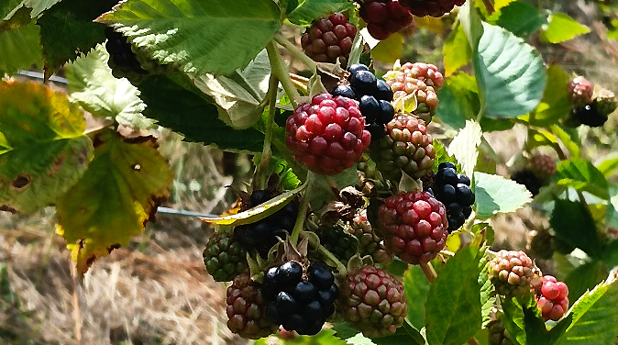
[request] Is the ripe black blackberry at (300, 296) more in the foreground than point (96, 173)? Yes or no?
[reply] yes
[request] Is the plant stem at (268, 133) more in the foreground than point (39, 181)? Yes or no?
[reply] yes
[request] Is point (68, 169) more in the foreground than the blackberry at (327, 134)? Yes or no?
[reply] no
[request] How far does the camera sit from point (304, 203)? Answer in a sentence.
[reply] Along the camera's viewing axis, point (304, 203) is 271 mm out.
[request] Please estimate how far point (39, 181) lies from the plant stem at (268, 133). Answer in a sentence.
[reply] The estimated distance from the plant stem at (268, 133) to point (39, 181) is 131 mm.
